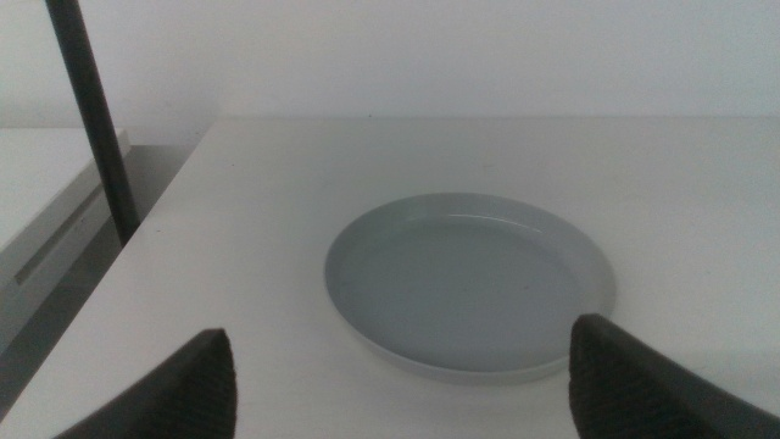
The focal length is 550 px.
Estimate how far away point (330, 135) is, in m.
0.60
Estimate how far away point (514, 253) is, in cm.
40.7
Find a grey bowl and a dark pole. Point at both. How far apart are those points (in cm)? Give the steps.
Grey bowl: at (467, 276), depth ≈ 38.5 cm
Dark pole: at (117, 177), depth ≈ 41.5 cm
Offset in the image plane ≈ 26.7 cm
Depth offset = 41.5 - 38.5 = 3.0 cm
Straight-line distance = √(offset in the image plane² + depth offset²) = √(26.7² + 3.0²) = 26.9 cm
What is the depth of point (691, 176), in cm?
51.3
